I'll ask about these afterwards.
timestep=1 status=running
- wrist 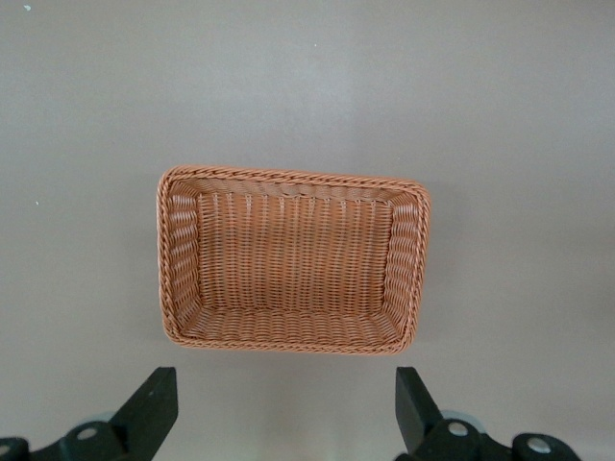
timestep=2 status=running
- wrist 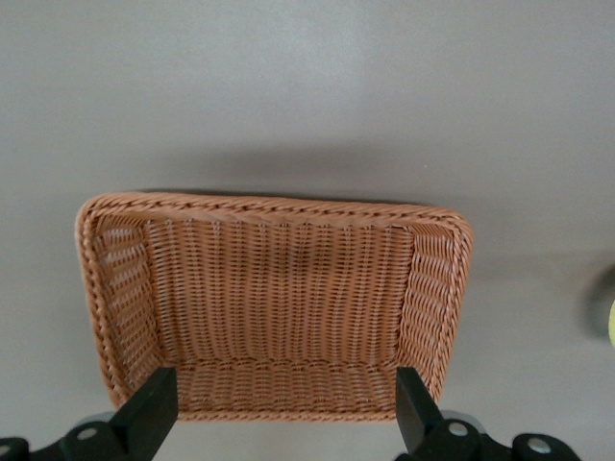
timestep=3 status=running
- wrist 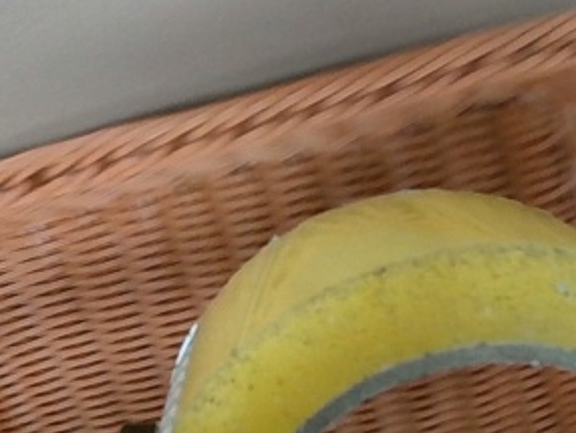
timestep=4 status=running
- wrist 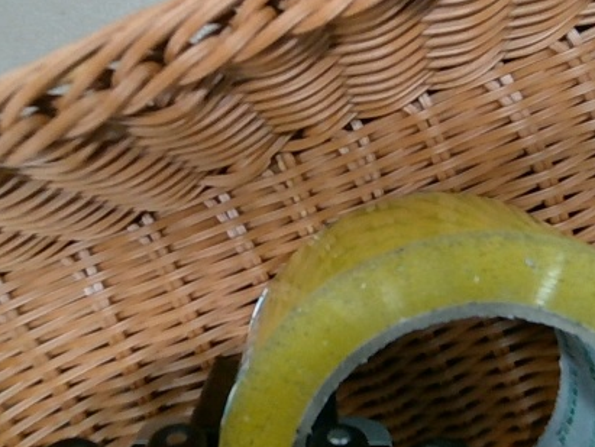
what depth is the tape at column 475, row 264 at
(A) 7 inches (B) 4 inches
B
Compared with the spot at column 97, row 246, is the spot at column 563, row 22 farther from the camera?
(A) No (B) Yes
A
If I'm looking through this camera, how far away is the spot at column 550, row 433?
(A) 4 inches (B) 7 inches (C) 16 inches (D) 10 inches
B
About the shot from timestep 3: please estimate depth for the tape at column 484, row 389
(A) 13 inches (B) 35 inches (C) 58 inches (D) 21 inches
A
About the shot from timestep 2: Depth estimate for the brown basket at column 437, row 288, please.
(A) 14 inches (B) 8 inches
A
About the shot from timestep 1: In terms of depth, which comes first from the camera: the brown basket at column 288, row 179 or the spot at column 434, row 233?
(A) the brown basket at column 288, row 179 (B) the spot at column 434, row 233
A
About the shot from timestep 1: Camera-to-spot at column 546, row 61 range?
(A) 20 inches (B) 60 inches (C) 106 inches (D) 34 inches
A
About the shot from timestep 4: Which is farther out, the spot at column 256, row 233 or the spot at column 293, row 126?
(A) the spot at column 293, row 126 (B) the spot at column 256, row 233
B
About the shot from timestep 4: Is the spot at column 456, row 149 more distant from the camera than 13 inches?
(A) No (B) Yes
A
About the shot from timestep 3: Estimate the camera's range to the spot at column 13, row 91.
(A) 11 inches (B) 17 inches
A
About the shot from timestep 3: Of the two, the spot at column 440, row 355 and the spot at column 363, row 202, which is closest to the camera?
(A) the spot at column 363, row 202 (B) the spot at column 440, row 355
B
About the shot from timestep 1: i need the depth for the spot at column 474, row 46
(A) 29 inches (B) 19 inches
B
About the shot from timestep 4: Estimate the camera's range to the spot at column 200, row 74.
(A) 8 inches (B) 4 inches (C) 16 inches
B
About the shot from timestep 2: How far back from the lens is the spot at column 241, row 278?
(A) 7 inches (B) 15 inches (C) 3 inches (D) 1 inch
B
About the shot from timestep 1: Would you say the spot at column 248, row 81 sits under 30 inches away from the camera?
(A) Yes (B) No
A
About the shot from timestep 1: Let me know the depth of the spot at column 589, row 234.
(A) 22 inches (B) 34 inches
A
